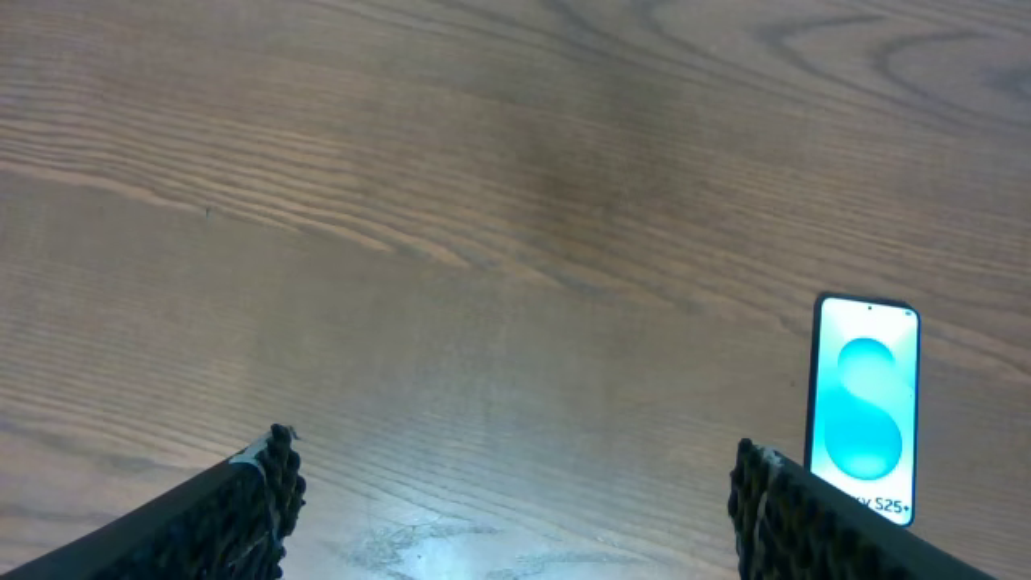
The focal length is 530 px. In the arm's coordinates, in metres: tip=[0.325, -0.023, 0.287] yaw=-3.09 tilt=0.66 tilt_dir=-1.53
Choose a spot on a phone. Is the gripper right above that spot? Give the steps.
Phone: at (864, 364)
Where the gripper would land: (512, 417)
Offset right in the image ≈ 0.257 m
Offset up in the image ≈ 0.040 m
Image right, in the arm's axes = (cos(yaw), sin(yaw)) = (cos(-3.09), sin(-3.09)) = (-0.999, -0.052)
Image up, in the arm's axes = (-sin(yaw), cos(yaw)) = (0.052, -0.999)
Move = offset right × image right + offset up × image up = 0.257 × (-0.999, -0.052) + 0.040 × (0.052, -0.999) = (-0.255, -0.053) m
Goal = tip + move = (0.325, -0.023) + (-0.255, -0.053) = (0.070, -0.076) m
Distance to move = √((-0.255)² + (-0.053)²) = 0.260 m
Lined up (within 0.02 m)? 0.260 ≥ 0.02, so no
